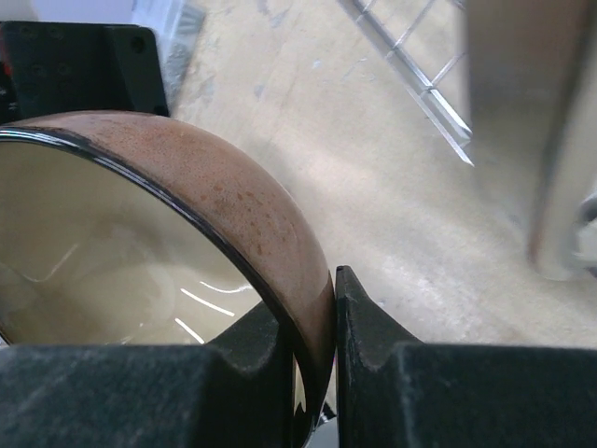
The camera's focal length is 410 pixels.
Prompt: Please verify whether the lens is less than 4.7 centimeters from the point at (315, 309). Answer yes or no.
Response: no

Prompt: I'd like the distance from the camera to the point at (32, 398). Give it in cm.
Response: approximately 3.3 centimeters

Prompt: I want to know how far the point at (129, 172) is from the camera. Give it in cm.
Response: approximately 8.7 centimeters

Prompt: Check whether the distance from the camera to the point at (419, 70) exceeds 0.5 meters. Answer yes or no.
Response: no

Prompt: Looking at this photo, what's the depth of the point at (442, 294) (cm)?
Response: approximately 24.6 centimeters

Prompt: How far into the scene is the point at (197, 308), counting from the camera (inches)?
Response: approximately 7.0 inches

